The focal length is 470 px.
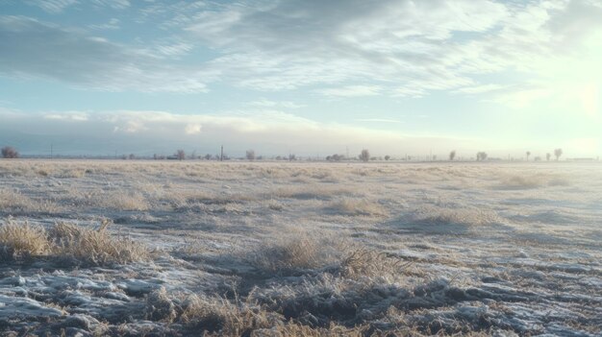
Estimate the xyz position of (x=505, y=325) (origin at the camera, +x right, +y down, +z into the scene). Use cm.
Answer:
(238, 184, 543)

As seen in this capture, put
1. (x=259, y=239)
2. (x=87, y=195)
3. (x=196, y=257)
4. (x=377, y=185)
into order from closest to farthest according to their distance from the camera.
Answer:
(x=196, y=257) → (x=259, y=239) → (x=87, y=195) → (x=377, y=185)

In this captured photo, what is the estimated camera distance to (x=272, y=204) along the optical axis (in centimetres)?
1764

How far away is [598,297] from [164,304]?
589 cm

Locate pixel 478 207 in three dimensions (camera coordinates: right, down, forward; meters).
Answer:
(7.43, 1.65, 19.50)

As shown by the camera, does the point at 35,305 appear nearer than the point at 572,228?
Yes

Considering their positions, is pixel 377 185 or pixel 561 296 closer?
pixel 561 296

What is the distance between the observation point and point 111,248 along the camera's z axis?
305 inches

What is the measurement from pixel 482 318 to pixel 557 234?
8499 millimetres

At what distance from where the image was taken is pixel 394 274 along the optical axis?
23.6 feet

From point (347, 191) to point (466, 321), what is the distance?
18.4 m

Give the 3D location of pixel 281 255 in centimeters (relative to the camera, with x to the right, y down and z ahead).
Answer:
(-35, 154, 818)

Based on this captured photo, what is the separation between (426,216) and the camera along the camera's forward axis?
15141mm

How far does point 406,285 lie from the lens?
6.48 metres

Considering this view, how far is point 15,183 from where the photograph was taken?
25812 mm

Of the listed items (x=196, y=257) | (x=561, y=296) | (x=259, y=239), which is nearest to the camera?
(x=561, y=296)

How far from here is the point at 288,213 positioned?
1631 centimetres

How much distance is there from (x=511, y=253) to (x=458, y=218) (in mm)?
4637

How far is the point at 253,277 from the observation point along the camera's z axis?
7477 mm

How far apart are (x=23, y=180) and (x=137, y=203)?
1620 centimetres

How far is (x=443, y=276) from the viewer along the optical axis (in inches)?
275

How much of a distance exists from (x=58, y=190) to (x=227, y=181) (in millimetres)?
13661

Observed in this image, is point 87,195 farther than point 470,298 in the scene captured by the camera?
Yes
